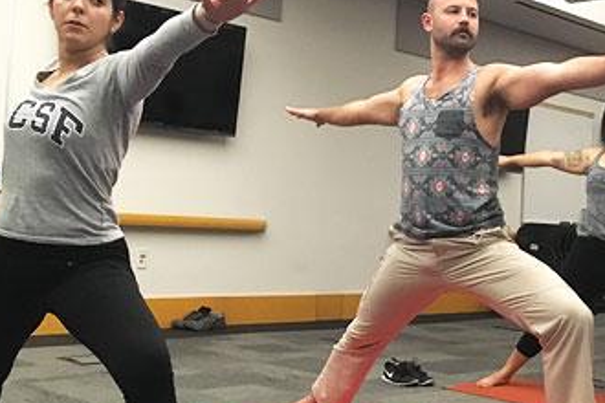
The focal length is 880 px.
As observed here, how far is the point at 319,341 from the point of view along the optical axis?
596cm

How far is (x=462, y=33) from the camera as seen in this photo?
108 inches

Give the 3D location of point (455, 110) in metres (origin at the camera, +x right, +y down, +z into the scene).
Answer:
(0.48, -0.28, 2.71)

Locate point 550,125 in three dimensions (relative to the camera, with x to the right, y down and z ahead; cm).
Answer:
(254, -78, 882)

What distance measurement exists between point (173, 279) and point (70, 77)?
3963 mm

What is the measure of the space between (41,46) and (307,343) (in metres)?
2.48

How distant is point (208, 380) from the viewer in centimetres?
441

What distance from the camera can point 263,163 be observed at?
21.2 ft

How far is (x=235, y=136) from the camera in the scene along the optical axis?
6299mm

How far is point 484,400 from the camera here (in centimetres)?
409

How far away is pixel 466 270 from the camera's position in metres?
2.73

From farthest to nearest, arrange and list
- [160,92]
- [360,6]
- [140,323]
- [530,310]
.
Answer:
[360,6], [160,92], [530,310], [140,323]

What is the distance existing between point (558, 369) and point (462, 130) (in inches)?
30.5

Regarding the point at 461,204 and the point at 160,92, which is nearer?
the point at 461,204

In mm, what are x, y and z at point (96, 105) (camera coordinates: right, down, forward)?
(-467, -219, 2055)

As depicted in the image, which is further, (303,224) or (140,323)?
(303,224)

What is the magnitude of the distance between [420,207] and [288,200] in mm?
3873

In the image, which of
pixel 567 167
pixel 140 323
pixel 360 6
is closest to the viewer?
pixel 140 323

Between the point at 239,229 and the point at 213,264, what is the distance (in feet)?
1.03

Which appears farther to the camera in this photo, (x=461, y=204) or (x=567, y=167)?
(x=567, y=167)

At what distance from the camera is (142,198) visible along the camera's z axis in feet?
19.1

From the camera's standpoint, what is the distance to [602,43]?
8.71 m

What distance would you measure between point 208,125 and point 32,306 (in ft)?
12.9
